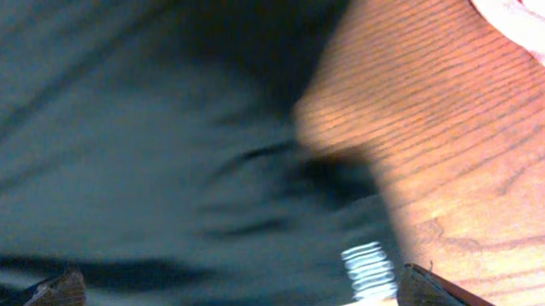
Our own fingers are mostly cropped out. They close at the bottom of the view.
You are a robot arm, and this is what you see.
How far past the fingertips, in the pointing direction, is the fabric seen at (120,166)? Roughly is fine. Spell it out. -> Twelve centimetres
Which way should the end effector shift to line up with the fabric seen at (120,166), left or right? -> Left
